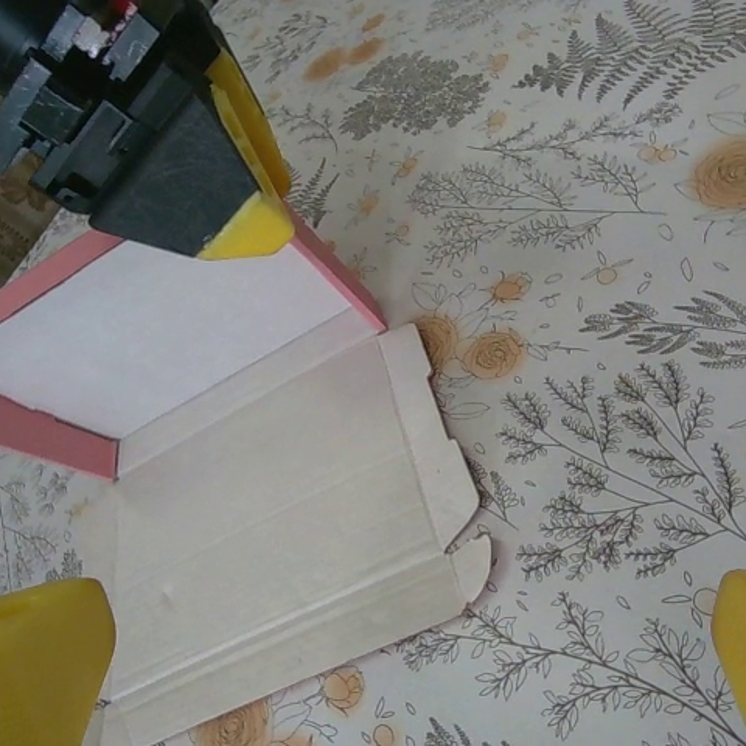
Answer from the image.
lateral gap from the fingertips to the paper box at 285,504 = 6.1 cm left
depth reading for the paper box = 30.8 cm
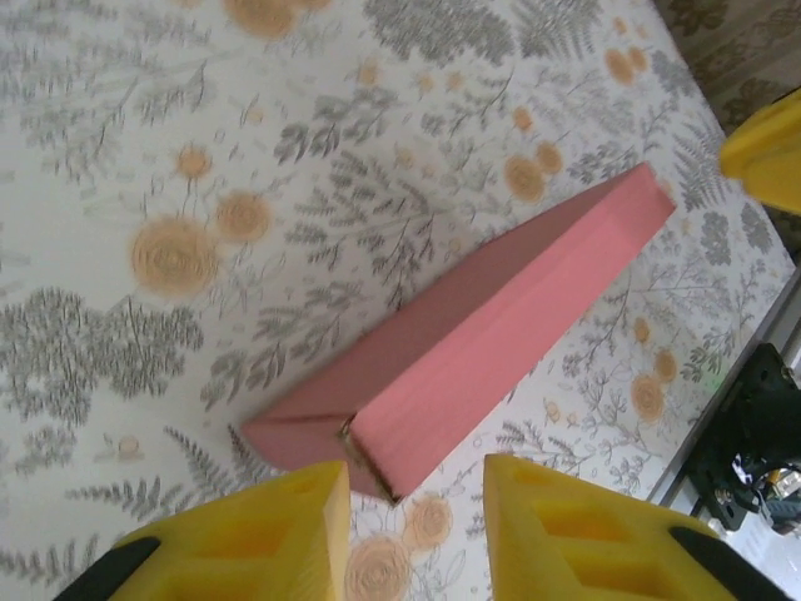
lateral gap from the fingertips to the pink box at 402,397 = 0.3 cm left
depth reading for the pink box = 13.9 cm
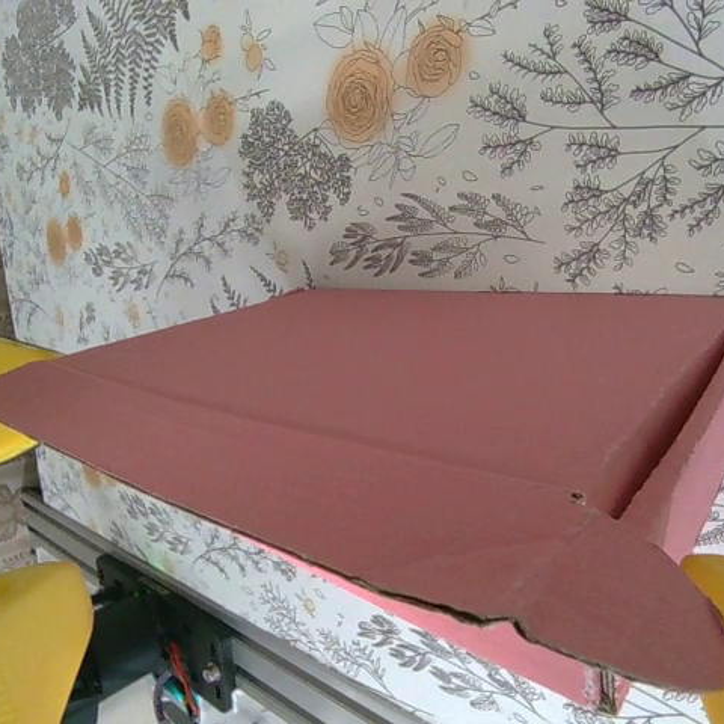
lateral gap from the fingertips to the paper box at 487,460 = 1.8 cm right
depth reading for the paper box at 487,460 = 9.8 cm
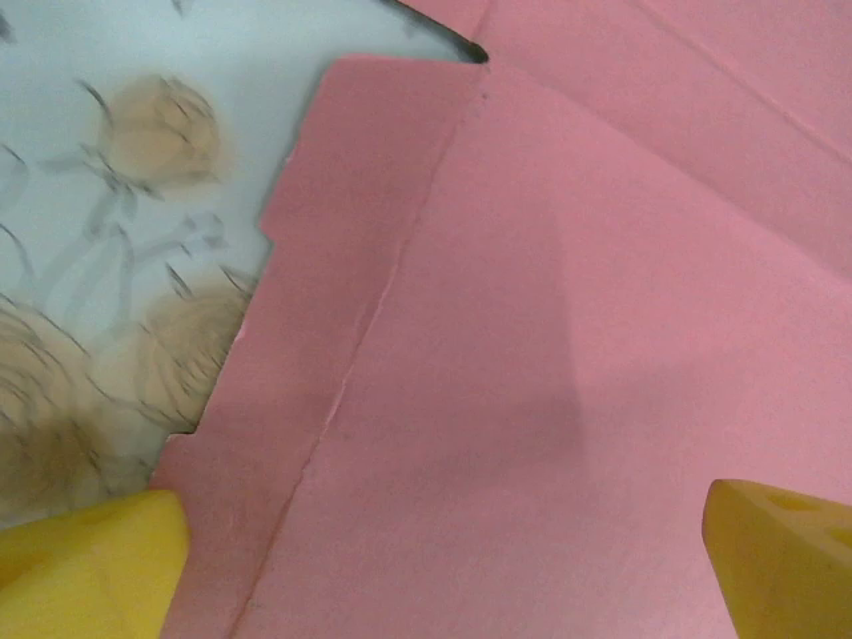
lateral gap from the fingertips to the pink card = 2.4 cm right
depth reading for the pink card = 11.1 cm
